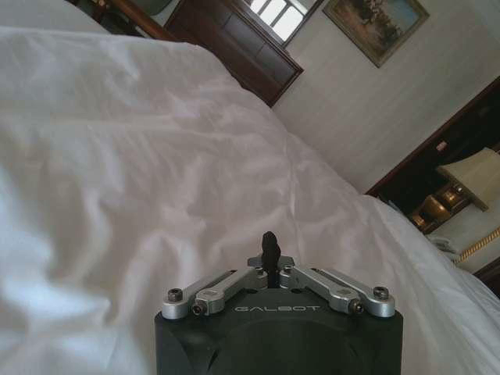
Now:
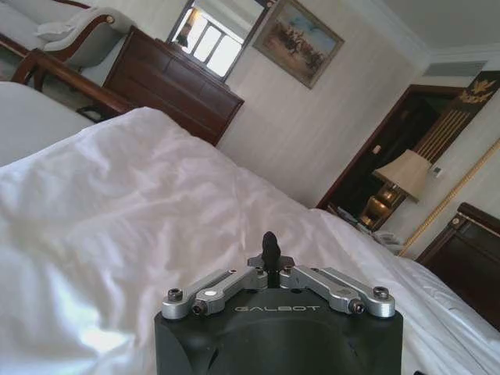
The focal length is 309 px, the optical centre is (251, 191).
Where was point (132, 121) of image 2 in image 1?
[179, 49]
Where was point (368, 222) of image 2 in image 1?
[420, 222]
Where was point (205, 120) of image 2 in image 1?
[258, 86]
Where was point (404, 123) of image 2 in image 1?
[481, 120]
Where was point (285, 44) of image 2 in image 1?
[359, 13]
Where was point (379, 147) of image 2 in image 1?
[445, 143]
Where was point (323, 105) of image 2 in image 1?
[389, 87]
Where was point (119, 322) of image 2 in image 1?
[91, 273]
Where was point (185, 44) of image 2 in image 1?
[251, 3]
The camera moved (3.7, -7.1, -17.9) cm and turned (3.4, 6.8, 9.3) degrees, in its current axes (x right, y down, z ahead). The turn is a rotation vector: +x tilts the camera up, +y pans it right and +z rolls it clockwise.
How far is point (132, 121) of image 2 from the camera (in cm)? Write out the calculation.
Match in image 1: (179, 49)
Lens distortion: small
Without the rotation = (179, 49) rotated by (-3.4, -6.8, -9.3) degrees = (120, 82)
Shift in y = 82 − 121 = -39 px
Pixels from centre = 82 − 191 = -109 px
Depth = (focal length × move down − pixels from centre × move ahead) ÷ shift = (309 × (-7.1) − (-109) × (-17.9)) ÷ (-39) = (-2193.9 − 1951.1) ÷ (-39) = -4145 ÷ (-39) = 106.3 cm
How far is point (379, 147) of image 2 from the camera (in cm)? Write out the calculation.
Match in image 1: (445, 143)
Lens distortion: small
Without the rotation = (445, 143) rotated by (-3.4, -6.8, -9.3) degrees = (388, 138)
Shift in x = 388 − 379 = 9 px, too small to triangulate
Estimated depth ≈ 367.8 cm
